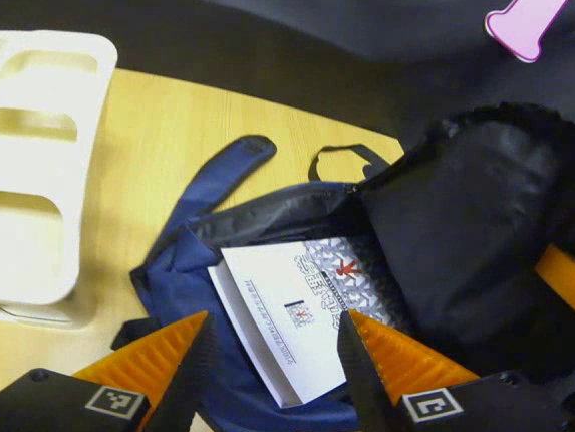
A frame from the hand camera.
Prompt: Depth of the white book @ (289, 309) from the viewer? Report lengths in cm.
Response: 26.1 centimetres

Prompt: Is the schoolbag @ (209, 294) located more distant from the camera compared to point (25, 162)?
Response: Yes

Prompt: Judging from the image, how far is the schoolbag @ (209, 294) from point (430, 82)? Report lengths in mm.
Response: 553 millimetres

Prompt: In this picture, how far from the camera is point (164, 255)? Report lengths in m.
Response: 0.285 metres

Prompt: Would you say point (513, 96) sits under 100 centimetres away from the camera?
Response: Yes

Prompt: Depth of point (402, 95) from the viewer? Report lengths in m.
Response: 0.549 metres

